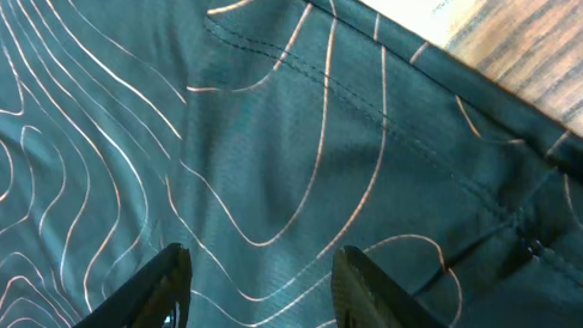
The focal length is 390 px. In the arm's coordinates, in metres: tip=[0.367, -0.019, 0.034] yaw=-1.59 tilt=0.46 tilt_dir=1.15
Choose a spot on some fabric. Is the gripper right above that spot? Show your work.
Fabric: pixel (174, 98)
Going straight down, the gripper lands at: (311, 197)
Error right in the picture ≈ -0.057 m
Error up in the picture ≈ 0.029 m
Picture right, in the arm's axes = (cos(yaw), sin(yaw)) = (cos(-1.59), sin(-1.59)) = (-0.019, -1.000)
Picture up, in the arm's axes = (-sin(yaw), cos(yaw)) = (1.000, -0.019)
Move = error right × picture right + error up × picture up = -0.057 × (-0.019, -1.000) + 0.029 × (1.000, -0.019) = (0.030, 0.056) m
New position = tip + move = (0.367, -0.019) + (0.030, 0.056) = (0.397, 0.037) m
Length of the move = √(0.030² + 0.056²) = 0.064 m
Lined up (within 0.02 m)? 0.064 ≥ 0.02, so no
